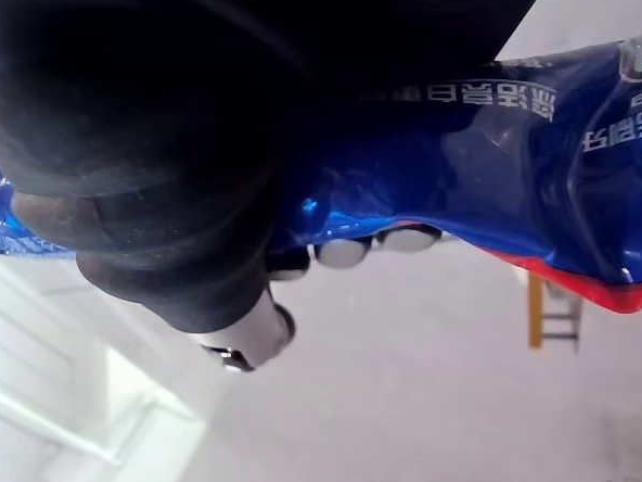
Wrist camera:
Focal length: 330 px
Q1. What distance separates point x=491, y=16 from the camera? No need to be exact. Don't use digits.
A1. Seven centimetres.

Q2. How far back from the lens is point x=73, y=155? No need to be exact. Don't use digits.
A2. Five centimetres.

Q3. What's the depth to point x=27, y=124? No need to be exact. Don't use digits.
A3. Four centimetres.

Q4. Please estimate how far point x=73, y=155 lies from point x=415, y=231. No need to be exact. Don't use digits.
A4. Eight centimetres.

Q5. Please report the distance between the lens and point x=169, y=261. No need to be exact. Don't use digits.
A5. Six centimetres.

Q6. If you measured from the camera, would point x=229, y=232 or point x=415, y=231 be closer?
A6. Point x=229, y=232.

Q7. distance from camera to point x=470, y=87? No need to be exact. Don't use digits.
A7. Nine centimetres.

